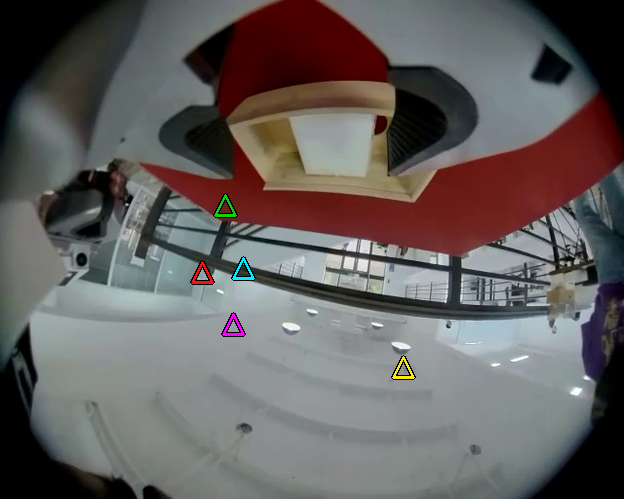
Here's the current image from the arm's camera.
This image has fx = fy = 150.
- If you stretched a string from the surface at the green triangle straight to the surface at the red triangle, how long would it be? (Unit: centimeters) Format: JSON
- {"estimate_cm": 445}
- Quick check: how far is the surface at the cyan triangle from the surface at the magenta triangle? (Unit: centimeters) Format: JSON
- {"estimate_cm": 344}
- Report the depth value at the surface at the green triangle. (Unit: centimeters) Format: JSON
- {"estimate_cm": 53}
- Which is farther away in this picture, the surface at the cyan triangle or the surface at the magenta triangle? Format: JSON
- {"estimate": "surface at the magenta triangle"}
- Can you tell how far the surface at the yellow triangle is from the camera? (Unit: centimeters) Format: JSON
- {"estimate_cm": 329}
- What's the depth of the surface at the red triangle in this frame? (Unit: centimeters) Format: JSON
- {"estimate_cm": 379}
